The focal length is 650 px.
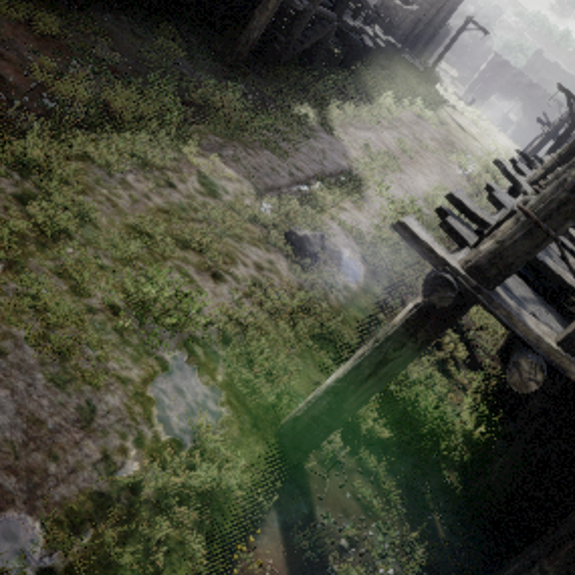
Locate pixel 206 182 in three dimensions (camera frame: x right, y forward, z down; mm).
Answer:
(-1232, 10383, -1704)

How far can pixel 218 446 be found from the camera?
6.40 metres

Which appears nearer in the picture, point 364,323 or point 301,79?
point 364,323

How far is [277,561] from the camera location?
6.42m

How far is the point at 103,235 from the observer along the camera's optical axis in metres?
7.89

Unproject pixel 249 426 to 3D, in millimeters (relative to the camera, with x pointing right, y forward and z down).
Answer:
(-326, 7027, 1325)

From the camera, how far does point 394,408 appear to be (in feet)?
28.5

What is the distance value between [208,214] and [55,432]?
4.53m

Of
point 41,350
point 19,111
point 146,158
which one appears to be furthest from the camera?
point 146,158

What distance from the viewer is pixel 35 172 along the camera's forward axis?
8.01 m

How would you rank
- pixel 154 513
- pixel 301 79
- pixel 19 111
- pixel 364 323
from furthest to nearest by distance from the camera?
1. pixel 301 79
2. pixel 364 323
3. pixel 19 111
4. pixel 154 513

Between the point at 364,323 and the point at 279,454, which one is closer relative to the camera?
the point at 279,454

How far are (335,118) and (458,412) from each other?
33.5 ft

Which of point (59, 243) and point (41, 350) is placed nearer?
point (41, 350)

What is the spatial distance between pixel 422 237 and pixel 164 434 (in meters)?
2.86

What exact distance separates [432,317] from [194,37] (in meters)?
12.4

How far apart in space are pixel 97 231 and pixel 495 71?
168 ft

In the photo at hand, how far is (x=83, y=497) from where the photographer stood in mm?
5376

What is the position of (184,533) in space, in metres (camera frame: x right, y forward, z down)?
(-0.74, 5.72, 1.85)

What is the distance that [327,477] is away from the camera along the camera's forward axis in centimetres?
749

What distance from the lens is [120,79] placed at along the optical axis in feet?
37.9

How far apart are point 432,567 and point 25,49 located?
9306 mm

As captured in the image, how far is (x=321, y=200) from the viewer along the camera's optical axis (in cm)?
1253
